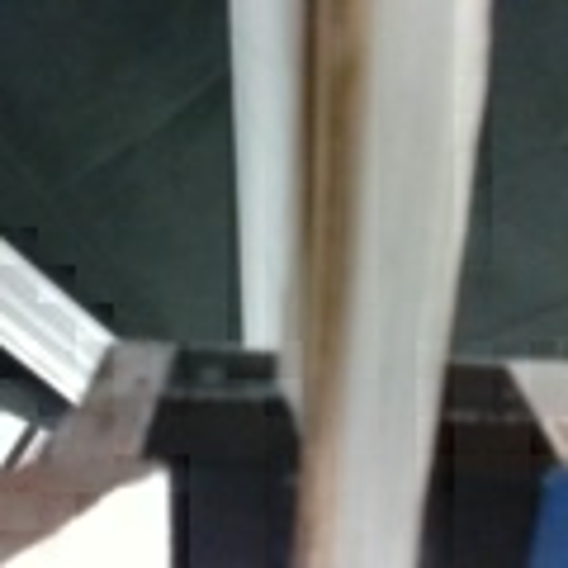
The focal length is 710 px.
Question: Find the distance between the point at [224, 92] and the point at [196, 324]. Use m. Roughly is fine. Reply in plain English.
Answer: Roughly 0.27 m in a straight line.

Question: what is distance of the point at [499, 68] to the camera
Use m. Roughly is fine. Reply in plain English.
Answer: Maybe 0.51 m.

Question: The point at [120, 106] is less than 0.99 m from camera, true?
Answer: Yes.

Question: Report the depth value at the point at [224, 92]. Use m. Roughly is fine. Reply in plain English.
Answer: I'd estimate 0.58 m.

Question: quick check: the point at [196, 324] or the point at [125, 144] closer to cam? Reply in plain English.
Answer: That would be the point at [125, 144].

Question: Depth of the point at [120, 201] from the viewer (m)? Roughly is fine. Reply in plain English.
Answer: Its depth is about 0.67 m.

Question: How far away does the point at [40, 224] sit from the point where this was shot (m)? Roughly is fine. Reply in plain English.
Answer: 0.71 m, roughly.

